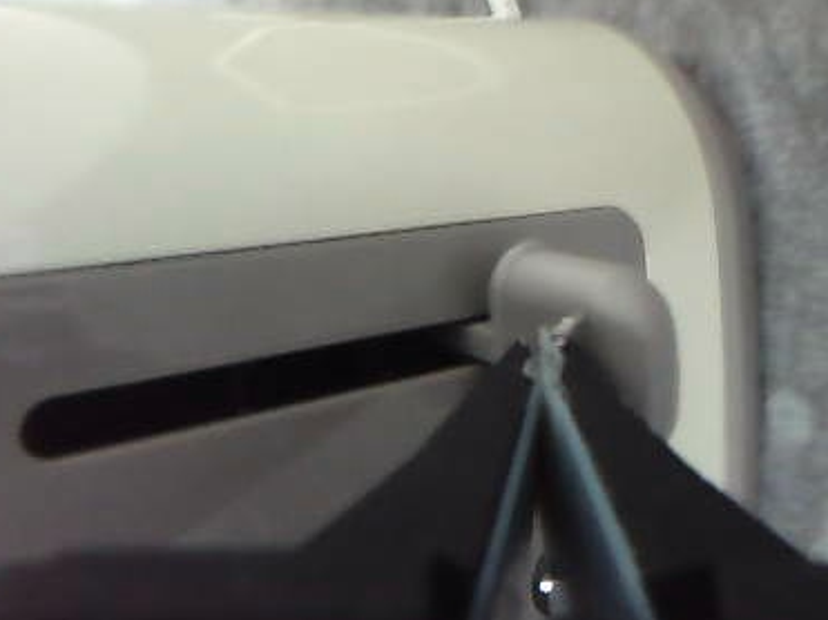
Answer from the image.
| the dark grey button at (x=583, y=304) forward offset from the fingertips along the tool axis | 0.010 m |
